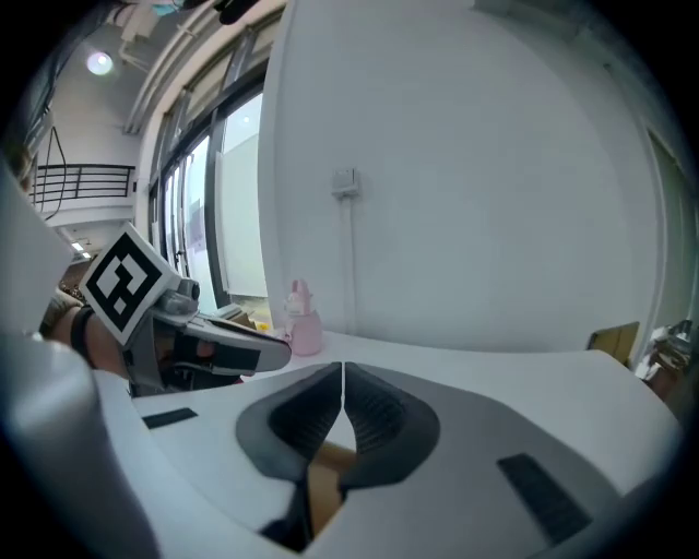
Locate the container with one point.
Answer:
(324, 485)

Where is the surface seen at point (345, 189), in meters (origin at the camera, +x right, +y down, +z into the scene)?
(-0.001, -0.291, 0.480)

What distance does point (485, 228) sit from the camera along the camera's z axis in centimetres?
39.6

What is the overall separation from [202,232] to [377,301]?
1.79 metres

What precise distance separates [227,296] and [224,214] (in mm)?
756

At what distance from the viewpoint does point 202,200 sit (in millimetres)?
1226

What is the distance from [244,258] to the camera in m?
1.19

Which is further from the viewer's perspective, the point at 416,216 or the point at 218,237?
the point at 218,237

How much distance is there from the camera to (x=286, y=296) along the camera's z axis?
66.2 centimetres

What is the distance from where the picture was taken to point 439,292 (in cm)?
47.0

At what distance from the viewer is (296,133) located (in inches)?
20.02

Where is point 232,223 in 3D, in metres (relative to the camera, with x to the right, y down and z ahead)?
(-0.945, -0.484, 1.169)

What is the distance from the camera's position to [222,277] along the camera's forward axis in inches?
52.02

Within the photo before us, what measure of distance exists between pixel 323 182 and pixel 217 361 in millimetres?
588

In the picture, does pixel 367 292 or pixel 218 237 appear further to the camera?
pixel 218 237

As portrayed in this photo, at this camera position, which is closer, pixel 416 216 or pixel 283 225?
pixel 416 216

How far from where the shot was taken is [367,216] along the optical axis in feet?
1.67

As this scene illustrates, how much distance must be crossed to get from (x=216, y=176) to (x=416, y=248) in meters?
1.76
